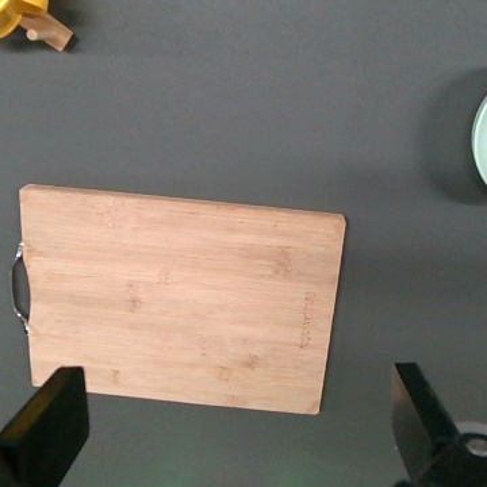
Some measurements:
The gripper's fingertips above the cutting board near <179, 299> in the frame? nope
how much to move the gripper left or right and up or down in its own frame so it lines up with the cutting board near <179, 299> left: 3.6in / down: 3.0in
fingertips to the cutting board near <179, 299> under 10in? nope
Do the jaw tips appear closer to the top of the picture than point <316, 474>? yep
